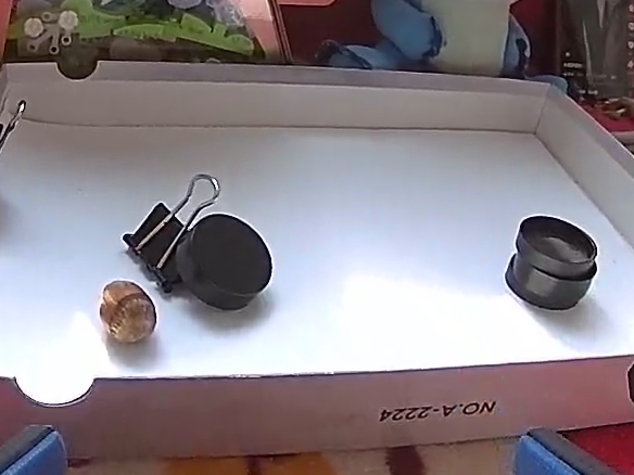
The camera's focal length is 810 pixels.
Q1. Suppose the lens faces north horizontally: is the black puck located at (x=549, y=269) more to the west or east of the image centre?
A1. east

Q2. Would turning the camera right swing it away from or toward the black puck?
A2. toward

